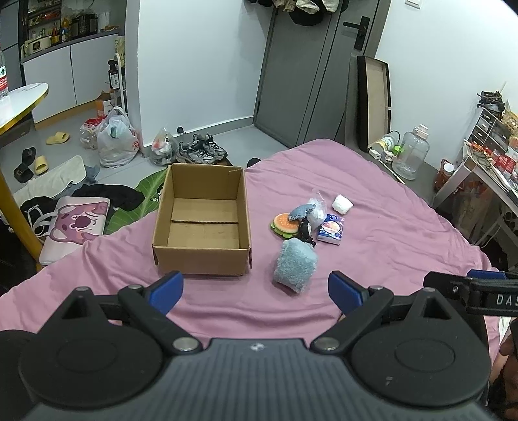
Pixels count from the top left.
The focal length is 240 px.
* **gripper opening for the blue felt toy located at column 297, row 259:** 6.1 cm
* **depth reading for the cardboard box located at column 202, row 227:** 46.4 cm
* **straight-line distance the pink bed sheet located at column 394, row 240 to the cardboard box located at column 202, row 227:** 44.2 cm
